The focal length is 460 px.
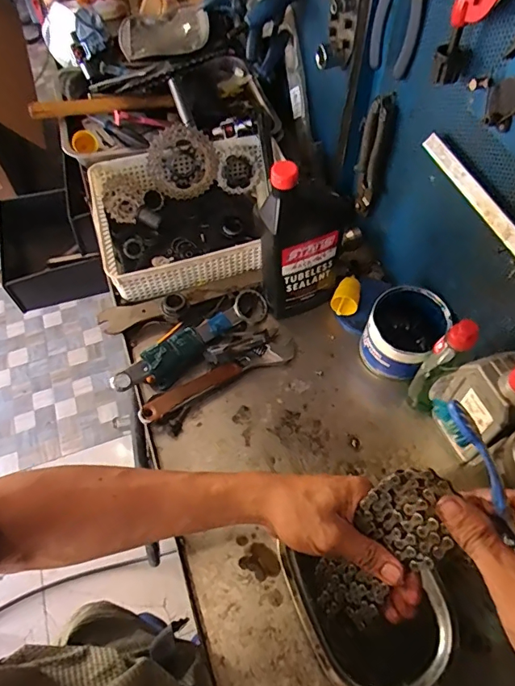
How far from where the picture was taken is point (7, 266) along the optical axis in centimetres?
119.0

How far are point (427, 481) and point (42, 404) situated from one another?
154.1 cm

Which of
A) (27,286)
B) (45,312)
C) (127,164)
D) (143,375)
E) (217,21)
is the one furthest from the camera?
(45,312)

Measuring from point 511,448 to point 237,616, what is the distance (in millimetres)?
336

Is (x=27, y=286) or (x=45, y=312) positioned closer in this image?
(x=27, y=286)

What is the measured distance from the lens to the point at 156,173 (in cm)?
80.4

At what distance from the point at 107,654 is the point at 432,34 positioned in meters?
0.692

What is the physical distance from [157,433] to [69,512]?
0.812 ft

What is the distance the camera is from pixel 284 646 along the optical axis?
492mm

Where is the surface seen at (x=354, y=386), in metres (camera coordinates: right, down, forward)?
(0.140, 0.063, 0.665)

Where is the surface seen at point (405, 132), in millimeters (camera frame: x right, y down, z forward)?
(190, -269, 592)

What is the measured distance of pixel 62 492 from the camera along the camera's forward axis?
381 millimetres

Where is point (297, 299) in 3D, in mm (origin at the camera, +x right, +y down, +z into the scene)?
(59, -64, 685)

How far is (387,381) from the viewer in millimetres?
662

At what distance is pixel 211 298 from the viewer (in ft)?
2.339

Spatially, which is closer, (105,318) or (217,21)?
(105,318)

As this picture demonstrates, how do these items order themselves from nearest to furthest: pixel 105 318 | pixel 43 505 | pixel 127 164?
pixel 43 505 < pixel 105 318 < pixel 127 164

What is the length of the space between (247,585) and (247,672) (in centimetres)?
8.0

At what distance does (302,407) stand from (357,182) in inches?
14.20

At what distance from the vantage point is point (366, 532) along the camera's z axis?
38.0 centimetres

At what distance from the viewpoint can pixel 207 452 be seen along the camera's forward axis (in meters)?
0.605

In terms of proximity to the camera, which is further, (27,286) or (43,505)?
(27,286)

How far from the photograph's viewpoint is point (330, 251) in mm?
634
